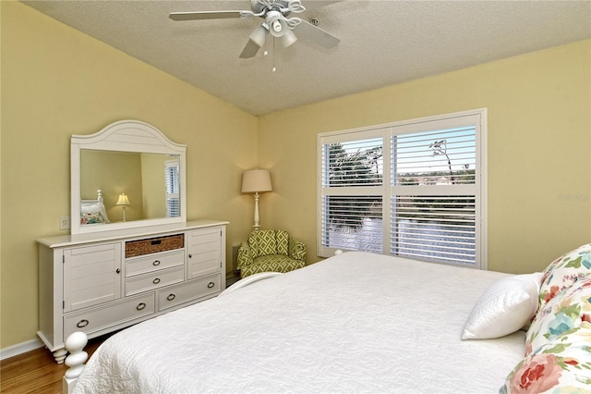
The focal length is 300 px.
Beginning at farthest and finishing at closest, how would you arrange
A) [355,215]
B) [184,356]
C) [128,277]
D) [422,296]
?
[355,215] > [128,277] > [422,296] > [184,356]

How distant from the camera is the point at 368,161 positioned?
3.38 m

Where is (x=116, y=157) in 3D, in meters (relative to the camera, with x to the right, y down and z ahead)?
(-1.74, -0.38, 2.93)

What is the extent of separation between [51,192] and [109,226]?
0.54 metres

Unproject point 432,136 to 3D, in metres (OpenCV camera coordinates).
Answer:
(1.34, -0.59, 2.93)

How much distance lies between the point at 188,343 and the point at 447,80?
302 cm

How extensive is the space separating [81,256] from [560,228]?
3.76 meters

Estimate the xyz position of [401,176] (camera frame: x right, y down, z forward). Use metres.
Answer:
(1.10, -0.22, 3.14)

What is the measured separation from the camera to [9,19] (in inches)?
92.6

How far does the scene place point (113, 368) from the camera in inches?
42.7

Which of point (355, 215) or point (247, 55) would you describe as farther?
point (355, 215)

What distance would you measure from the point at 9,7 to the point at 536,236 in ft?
15.0

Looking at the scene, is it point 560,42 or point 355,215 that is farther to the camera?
point 355,215

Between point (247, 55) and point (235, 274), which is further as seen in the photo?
point (235, 274)

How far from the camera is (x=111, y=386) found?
1078 millimetres

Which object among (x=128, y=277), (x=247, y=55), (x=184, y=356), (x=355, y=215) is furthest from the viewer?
(x=355, y=215)

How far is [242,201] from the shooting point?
13.9ft

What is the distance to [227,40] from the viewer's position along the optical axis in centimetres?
265

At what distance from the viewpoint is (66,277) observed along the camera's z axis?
2.29m

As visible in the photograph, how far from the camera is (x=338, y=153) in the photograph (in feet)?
11.9

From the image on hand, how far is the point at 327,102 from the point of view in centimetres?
369

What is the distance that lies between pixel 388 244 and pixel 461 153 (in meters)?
1.14

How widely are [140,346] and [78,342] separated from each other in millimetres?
322
